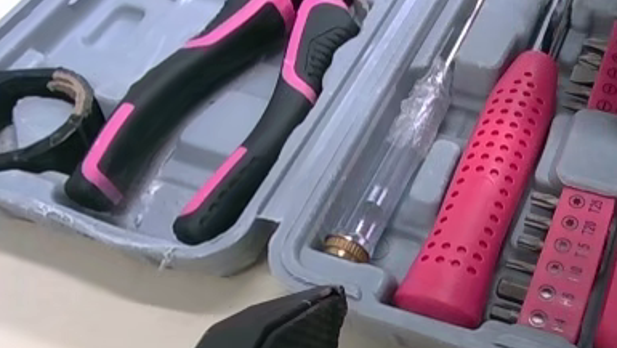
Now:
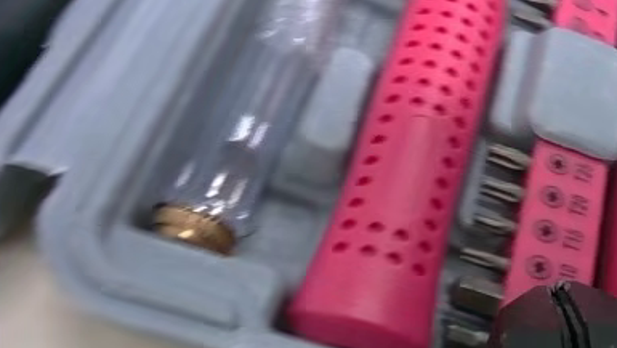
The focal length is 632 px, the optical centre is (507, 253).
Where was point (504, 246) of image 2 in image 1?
[536, 256]
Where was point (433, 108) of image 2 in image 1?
[490, 172]
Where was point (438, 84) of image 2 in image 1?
[494, 156]
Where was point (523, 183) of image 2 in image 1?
[552, 216]
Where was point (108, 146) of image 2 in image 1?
[302, 206]
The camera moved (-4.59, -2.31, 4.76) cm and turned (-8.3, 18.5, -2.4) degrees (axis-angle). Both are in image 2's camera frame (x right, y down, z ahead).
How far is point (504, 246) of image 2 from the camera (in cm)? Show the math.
Match in image 1: (536, 256)
Lens distortion: small
With the camera's turn undone = (536, 256) rotated by (8.3, -18.5, 2.4) degrees = (328, 158)
Parallax in x = 328 - 504 = -176 px
Pixels from centre = 328 - 507 = -179 px
Depth = (focal length · move right - pixels from centre · move ahead) / parallax = (632 · (-4.59) - (-179) · 4.76) / (-176) = (-2900.88 - (-852.04)) / (-176) = -2048.84 / (-176) = 11.6 cm
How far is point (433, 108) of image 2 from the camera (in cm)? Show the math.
Match in image 1: (490, 172)
Lens distortion: small
With the camera's turn undone = (490, 172) rotated by (8.3, -18.5, 2.4) degrees = (278, 62)
Parallax in x = 278 - 433 = -155 px
Pixels from centre = 278 - 507 = -229 px
Depth = (focal length · move right - pixels from centre · move ahead) / parallax = (632 · (-4.59) - (-229) · 4.76) / (-155) = (-2900.88 - (-1090.04)) / (-155) = -1810.84 / (-155) = 11.7 cm
